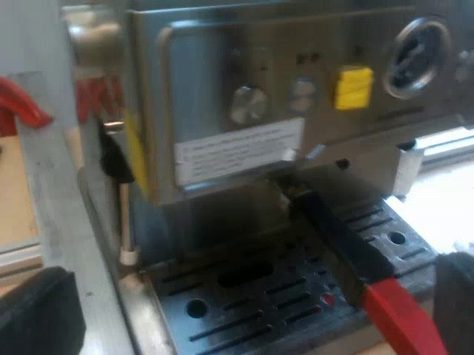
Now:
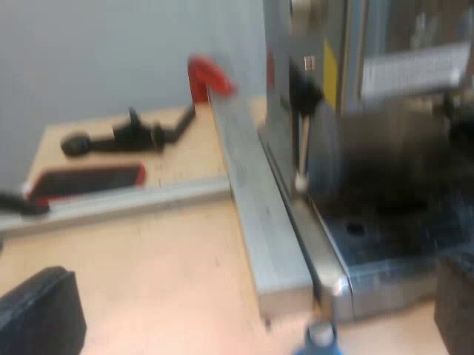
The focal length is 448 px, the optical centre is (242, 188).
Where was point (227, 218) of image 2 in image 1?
hidden
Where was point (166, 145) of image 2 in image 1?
out of view
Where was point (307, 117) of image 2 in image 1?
[126, 184]
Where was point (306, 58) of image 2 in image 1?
[109, 120]
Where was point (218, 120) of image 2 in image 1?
[27, 164]
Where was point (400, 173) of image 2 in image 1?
[243, 230]
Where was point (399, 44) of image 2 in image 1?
[219, 123]
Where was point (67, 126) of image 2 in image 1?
out of view
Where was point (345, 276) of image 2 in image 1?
out of view
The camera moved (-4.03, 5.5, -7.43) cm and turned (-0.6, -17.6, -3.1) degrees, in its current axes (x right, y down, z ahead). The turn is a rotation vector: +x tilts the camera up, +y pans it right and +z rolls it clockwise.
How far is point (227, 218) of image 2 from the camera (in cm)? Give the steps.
In image 1: hidden, so can't triangulate
Depth ≈ 54.9 cm
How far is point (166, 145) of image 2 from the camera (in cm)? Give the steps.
In image 1: out of view, so can't triangulate
Depth ≈ 68.3 cm
